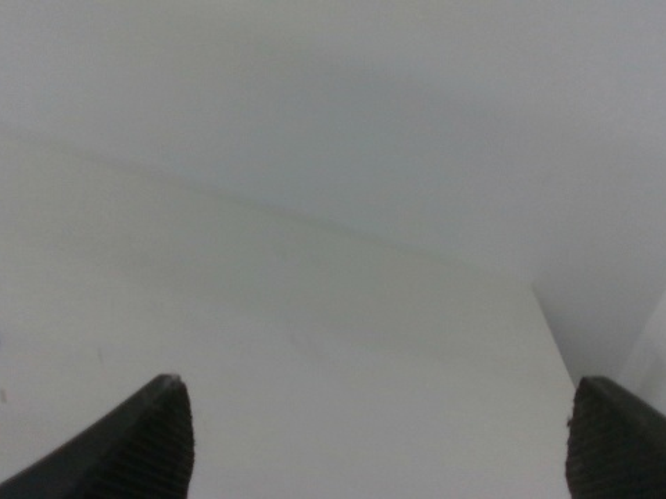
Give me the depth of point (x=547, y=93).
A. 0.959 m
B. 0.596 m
B
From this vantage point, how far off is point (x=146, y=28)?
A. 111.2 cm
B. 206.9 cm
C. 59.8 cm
C
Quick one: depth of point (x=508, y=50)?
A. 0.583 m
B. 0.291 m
A
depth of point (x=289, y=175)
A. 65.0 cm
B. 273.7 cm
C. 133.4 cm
A
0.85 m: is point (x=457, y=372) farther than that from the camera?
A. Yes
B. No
B
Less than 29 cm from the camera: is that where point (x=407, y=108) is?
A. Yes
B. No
B
